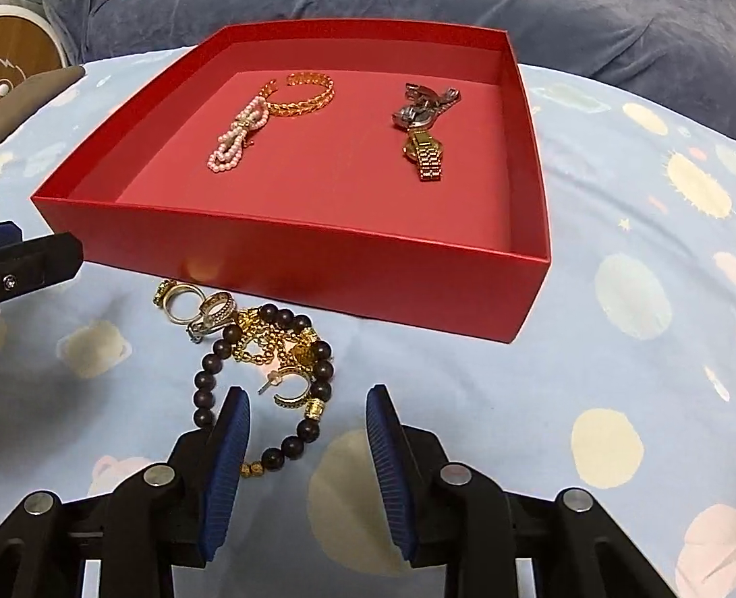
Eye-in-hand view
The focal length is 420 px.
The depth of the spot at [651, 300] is 17 centimeters.
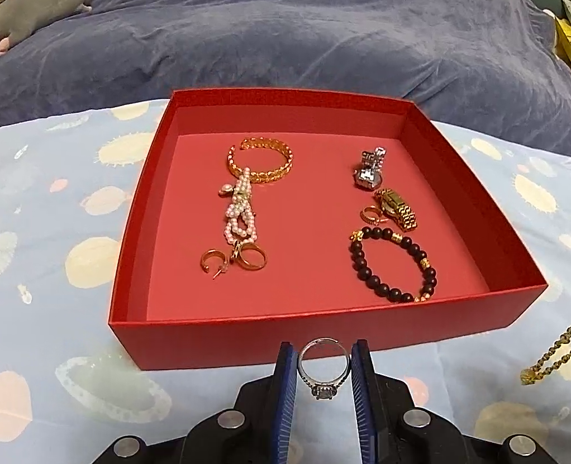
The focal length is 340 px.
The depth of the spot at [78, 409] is 14 centimeters.
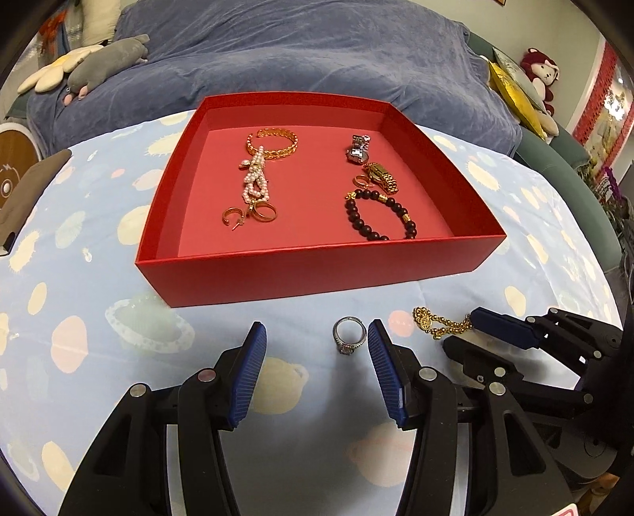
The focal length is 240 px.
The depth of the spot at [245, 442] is 10 centimeters.
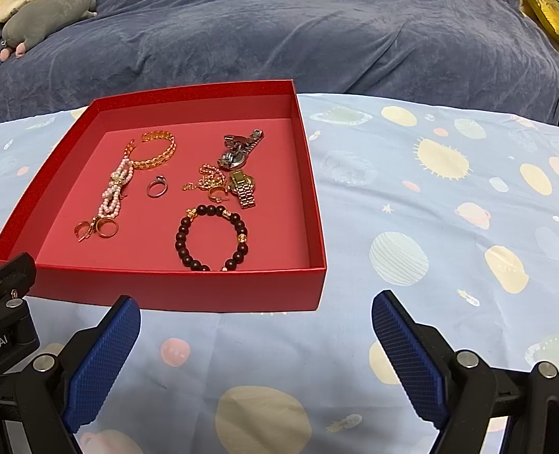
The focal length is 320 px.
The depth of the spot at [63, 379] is 6 centimeters.
